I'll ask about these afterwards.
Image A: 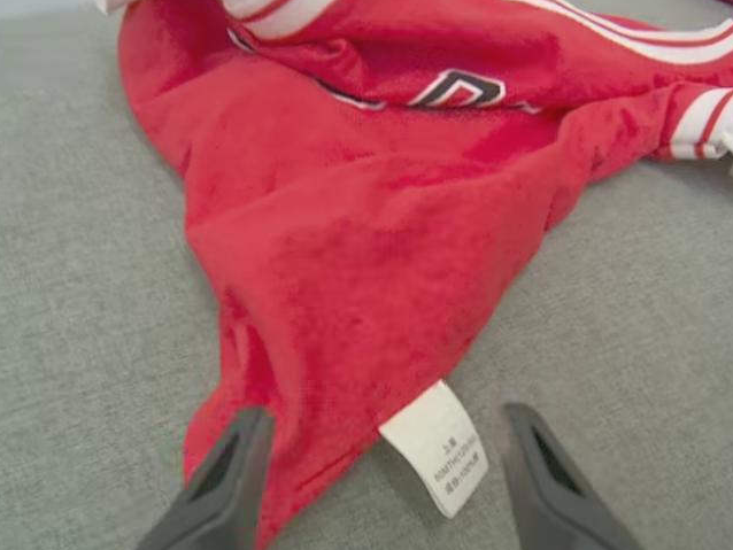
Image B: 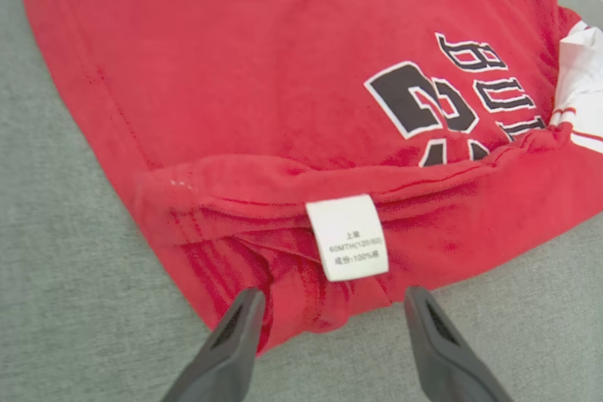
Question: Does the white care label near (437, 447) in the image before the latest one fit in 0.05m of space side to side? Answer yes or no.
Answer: yes

